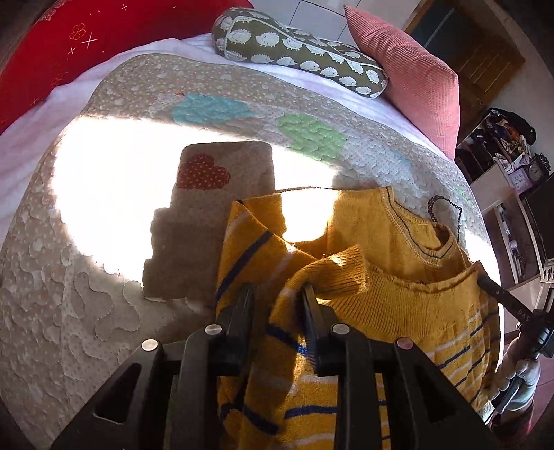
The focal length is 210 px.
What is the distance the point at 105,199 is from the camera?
0.426ft

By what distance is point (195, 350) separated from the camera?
65mm

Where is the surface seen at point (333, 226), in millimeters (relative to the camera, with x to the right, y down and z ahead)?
(49, -6, 175)

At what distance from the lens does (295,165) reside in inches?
8.20

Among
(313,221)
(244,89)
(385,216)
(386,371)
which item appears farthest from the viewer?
(244,89)

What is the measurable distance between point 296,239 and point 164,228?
99 mm

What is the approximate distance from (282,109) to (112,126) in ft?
0.67

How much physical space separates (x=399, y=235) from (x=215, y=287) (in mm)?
184

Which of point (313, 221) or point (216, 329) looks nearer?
point (216, 329)

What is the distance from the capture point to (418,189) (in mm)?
278

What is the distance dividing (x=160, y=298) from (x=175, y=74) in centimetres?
28.5

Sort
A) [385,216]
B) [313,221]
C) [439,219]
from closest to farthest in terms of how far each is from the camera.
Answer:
1. [313,221]
2. [385,216]
3. [439,219]

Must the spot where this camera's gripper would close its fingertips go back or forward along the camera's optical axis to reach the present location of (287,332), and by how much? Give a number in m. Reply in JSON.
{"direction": "back", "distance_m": 0.021}

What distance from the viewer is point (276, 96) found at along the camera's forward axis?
0.811 ft

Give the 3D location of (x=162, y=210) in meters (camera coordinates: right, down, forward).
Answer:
(-0.085, -0.017, 0.145)

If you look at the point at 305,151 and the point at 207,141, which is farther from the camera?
the point at 305,151

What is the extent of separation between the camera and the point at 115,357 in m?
0.09

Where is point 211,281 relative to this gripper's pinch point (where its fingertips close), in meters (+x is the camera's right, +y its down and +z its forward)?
(-0.043, -0.002, 0.007)

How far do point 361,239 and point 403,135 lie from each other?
1.161ft

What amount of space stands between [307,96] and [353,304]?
0.976 ft

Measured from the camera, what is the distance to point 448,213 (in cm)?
29.1

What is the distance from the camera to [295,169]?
0.679 ft

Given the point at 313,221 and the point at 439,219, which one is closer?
the point at 313,221

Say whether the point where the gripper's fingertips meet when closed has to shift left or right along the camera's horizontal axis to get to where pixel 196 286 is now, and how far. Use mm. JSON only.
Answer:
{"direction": "left", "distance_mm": 53}

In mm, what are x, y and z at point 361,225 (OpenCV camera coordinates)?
(79, -7, 186)

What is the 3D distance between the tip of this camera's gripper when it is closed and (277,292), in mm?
4

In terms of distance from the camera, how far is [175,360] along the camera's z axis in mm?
64
